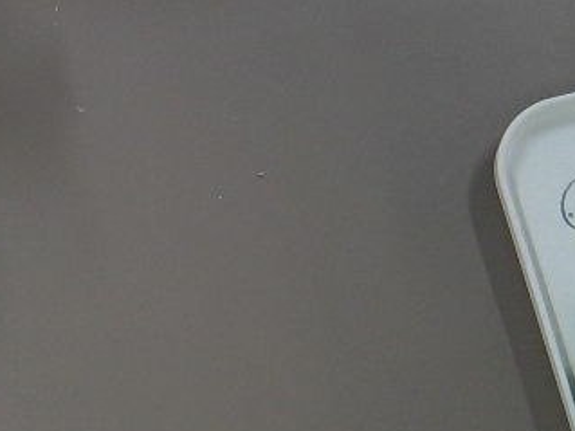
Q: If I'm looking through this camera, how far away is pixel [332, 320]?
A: 387 millimetres
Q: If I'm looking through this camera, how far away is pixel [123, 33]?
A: 408 millimetres
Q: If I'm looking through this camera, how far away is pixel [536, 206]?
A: 411 millimetres
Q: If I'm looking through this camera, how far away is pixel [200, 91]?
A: 406 millimetres
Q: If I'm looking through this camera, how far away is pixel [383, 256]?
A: 397 millimetres
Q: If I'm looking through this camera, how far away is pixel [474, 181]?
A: 411 millimetres
